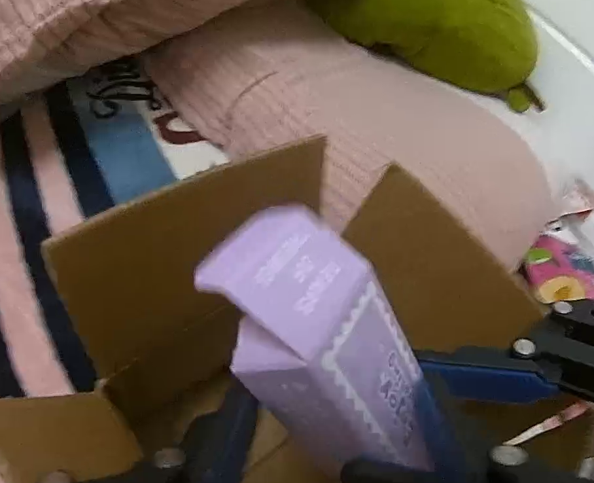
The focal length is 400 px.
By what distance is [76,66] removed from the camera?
0.35 meters

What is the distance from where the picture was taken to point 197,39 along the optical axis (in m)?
0.41

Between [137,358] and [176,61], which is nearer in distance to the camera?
[137,358]

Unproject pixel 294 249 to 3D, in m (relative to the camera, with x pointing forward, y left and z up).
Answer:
(0.091, 0.001, -0.002)

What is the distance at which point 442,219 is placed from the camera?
0.558 ft

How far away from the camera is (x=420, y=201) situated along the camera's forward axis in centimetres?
17.5

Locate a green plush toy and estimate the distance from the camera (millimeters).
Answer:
(439,10), 413 millimeters

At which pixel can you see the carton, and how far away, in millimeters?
(334,351), 87 millimeters

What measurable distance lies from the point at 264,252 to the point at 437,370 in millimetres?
72

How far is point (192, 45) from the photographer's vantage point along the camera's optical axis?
1.348 feet

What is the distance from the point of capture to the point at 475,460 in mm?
68

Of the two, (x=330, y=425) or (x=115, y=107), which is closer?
(x=330, y=425)

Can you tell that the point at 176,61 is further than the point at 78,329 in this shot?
Yes

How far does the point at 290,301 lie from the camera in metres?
0.09

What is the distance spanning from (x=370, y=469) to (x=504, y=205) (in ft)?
1.09

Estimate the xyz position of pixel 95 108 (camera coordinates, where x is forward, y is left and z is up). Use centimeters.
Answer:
(39.4, 22.8, 15.2)

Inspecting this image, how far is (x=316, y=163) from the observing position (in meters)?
0.18

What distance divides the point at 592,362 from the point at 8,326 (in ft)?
1.11

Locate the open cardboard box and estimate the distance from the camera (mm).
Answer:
(184,278), 158 mm

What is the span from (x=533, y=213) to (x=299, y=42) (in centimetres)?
33.8
